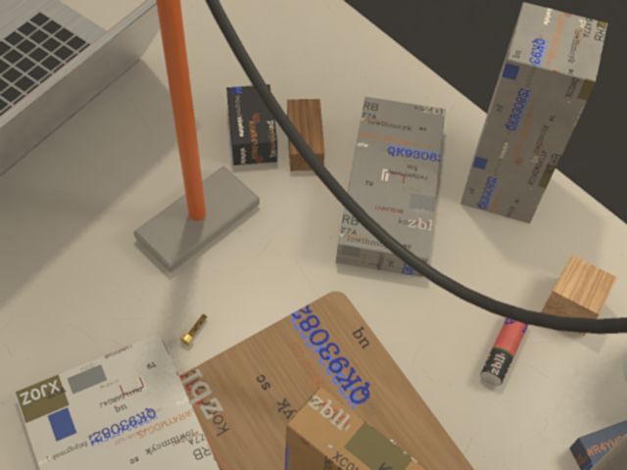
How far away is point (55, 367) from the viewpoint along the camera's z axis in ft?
2.54

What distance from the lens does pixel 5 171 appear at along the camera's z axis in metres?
0.88

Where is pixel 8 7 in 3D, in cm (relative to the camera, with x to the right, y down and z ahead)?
(-34.5, -25.7, 98.8)

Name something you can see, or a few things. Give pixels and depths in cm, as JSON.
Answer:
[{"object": "box", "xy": [533, 110], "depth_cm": 74.2}]

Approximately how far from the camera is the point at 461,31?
2.10m

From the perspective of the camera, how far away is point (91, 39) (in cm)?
96.7

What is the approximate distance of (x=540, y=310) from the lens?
0.82 meters

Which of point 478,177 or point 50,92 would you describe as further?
point 478,177

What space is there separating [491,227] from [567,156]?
112.7 cm

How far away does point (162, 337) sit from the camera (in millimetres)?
793

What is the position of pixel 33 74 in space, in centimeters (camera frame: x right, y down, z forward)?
(-29.9, -17.1, 93.5)

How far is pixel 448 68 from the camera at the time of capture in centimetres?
204.2

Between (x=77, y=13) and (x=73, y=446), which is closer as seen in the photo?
(x=73, y=446)

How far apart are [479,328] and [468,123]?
243 millimetres

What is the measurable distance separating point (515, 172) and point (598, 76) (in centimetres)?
135.5

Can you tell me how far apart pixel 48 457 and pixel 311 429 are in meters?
0.26

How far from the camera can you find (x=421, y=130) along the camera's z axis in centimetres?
88.6

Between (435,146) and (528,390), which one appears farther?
(435,146)
